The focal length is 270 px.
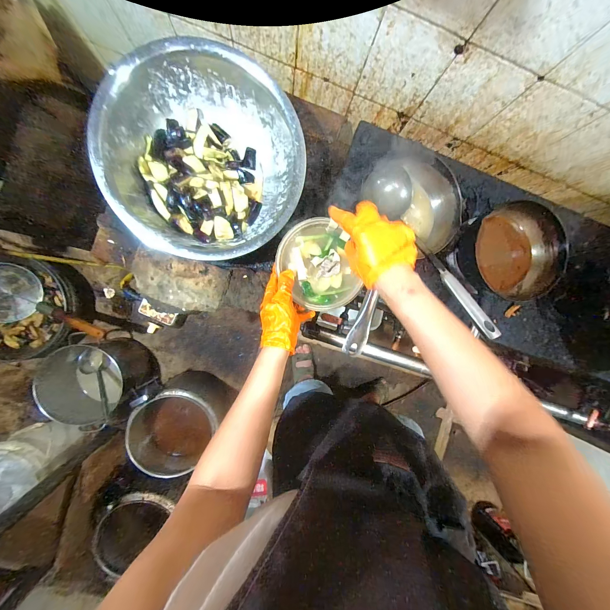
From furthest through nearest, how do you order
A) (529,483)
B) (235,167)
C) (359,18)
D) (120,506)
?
(120,506) > (235,167) > (359,18) > (529,483)

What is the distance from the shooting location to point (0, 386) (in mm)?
1236

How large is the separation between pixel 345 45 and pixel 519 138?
0.452 m

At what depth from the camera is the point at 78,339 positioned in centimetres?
125.0

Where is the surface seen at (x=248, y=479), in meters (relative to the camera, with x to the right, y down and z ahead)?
(-0.076, 0.234, 0.359)

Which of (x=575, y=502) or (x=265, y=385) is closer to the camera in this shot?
(x=575, y=502)

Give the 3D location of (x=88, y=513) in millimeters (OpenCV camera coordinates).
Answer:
(-888, 854, 1095)

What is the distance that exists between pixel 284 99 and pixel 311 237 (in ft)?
0.897

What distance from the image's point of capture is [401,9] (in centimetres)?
45.3

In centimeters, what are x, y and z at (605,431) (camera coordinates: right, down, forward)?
(91.8, 38.6, 81.6)

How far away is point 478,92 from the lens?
21.52 inches

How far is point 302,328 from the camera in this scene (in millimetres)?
670

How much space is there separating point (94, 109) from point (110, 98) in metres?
0.034

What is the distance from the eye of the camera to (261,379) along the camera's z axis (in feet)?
1.320

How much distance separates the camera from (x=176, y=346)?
56.79 inches

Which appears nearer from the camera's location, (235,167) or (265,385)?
(265,385)

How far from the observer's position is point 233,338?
144.9cm

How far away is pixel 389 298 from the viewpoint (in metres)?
0.348

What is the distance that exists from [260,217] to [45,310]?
1168 mm

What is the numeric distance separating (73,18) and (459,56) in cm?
99.4

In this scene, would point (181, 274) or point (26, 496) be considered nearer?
point (181, 274)

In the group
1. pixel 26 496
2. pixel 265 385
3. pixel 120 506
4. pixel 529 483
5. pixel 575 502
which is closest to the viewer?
pixel 575 502

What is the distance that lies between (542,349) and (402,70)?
731 mm
